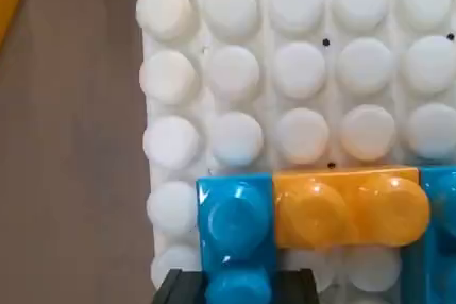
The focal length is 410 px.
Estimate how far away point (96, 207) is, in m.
0.239
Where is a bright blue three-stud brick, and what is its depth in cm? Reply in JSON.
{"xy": [237, 292], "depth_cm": 12.9}
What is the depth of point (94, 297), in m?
0.241
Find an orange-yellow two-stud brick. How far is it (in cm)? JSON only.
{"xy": [351, 208], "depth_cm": 16.4}
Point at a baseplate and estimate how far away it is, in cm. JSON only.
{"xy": [370, 39], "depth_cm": 19.2}
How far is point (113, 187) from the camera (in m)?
0.238
